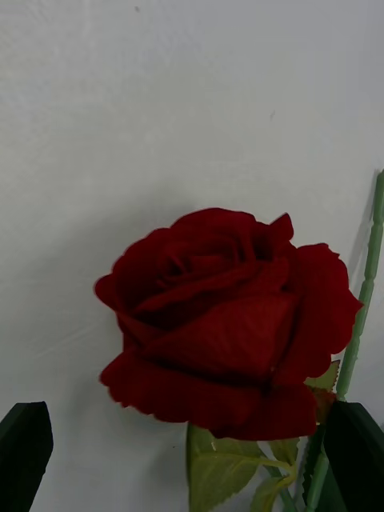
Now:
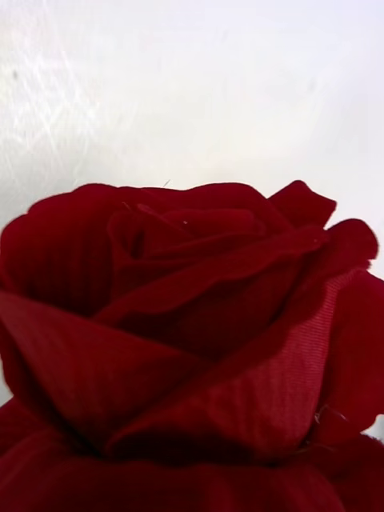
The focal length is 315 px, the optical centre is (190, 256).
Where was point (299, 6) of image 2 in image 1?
out of view
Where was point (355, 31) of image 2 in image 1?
out of view
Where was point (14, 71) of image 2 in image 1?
[134, 4]
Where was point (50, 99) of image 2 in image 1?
[167, 32]
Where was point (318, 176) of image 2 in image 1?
out of view
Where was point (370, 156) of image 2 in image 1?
out of view
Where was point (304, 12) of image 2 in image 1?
out of view
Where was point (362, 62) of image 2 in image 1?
out of view
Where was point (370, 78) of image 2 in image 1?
out of view
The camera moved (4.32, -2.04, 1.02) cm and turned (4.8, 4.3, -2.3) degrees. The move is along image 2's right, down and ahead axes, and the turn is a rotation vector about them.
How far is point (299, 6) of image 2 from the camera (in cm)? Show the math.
In image 1: out of view, so can't triangulate
Estimated depth: about 17.5 cm
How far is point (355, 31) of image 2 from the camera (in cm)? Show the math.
In image 1: out of view, so can't triangulate
Estimated depth: about 19.0 cm
